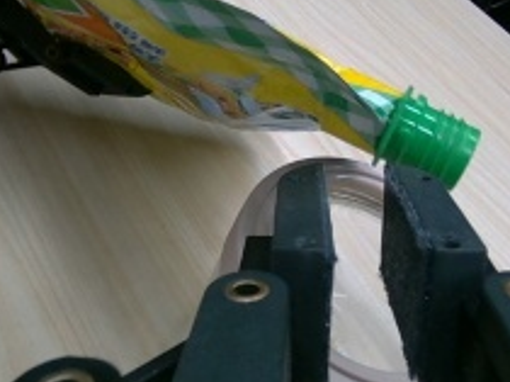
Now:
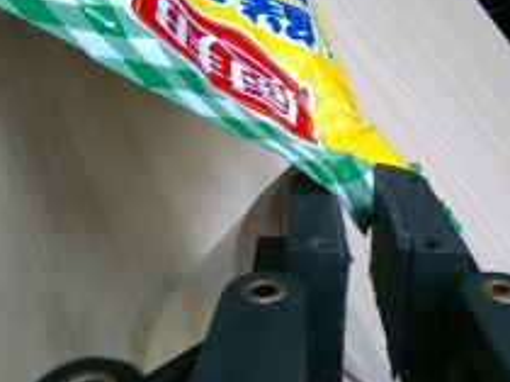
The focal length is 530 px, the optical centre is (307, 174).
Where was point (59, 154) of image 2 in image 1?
[71, 216]
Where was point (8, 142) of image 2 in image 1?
[23, 212]
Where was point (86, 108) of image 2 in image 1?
[91, 169]
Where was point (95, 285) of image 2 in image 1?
[118, 331]
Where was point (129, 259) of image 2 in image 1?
[148, 301]
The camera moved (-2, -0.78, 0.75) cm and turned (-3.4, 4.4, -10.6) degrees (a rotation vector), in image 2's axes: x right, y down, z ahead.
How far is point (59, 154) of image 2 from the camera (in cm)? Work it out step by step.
Match in image 1: (71, 216)
Lens distortion: small
Without the rotation = (71, 216) rotated by (3.4, -4.4, 10.6) degrees = (20, 136)
Parallax in x = 20 - 59 = -39 px
Pixels from centre = 20 - 307 = -287 px
Depth = (focal length * move right - pixels from centre * move ahead) / parallax = (530 * (-2) - (-287) * 0.75) / (-39) = (-1060 - (-215.25)) / (-39) = -844.75 / (-39) = 21.7 cm
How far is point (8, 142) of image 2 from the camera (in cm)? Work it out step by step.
Match in image 1: (23, 212)
Lens distortion: small
Without the rotation = (23, 212) rotated by (3.4, -4.4, 10.6) degrees = (-31, 122)
Parallax in x = -31 - 8 = -39 px
Pixels from centre = -31 - 307 = -338 px
Depth = (focal length * move right - pixels from centre * move ahead) / parallax = (530 * (-2) - (-338) * 0.75) / (-39) = (-1060 - (-253.5)) / (-39) = -806.5 / (-39) = 20.7 cm
